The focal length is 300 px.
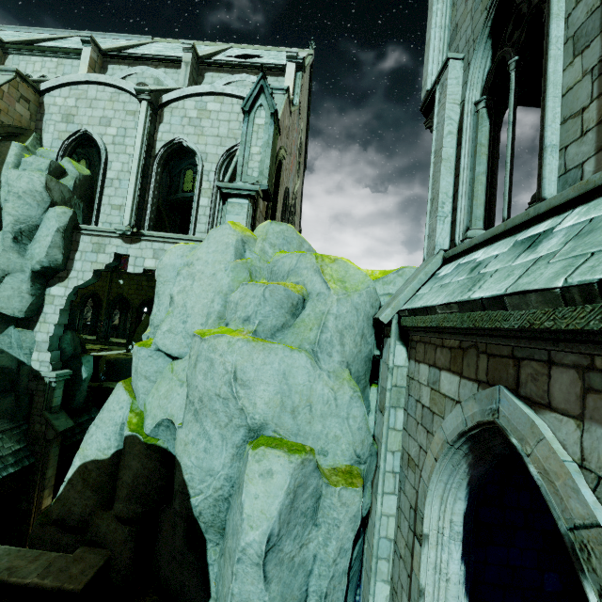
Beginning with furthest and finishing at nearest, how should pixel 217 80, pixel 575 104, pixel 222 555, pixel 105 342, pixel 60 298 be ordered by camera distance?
pixel 105 342 > pixel 217 80 > pixel 60 298 > pixel 222 555 > pixel 575 104

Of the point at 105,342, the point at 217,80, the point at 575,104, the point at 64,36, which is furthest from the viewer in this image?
the point at 105,342

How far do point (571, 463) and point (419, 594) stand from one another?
3.45 metres

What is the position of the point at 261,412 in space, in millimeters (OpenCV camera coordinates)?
(-680, 1896, 5121)

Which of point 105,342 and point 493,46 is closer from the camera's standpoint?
point 493,46

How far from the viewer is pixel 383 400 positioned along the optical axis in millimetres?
6051

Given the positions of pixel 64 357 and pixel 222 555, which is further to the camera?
pixel 64 357

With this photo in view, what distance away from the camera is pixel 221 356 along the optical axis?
5355 millimetres

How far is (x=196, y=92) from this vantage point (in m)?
13.9

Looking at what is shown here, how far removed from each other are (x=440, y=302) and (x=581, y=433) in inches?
85.8

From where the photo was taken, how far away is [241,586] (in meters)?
4.31

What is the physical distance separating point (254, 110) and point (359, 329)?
7.23m

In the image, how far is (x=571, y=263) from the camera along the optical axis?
222 cm

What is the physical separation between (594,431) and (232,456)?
15.8 feet

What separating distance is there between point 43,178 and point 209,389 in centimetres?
1336

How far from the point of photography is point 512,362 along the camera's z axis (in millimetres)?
2885

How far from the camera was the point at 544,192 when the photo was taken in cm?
351

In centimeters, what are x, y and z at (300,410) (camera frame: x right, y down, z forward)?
(-1, 196, 537)

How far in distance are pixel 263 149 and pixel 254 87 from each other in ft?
5.74

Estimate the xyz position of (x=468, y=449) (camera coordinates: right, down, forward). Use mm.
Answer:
(1972, 1740, 3535)

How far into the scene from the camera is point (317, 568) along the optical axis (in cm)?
479

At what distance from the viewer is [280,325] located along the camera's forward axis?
6.05 meters

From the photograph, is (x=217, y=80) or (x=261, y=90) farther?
(x=217, y=80)
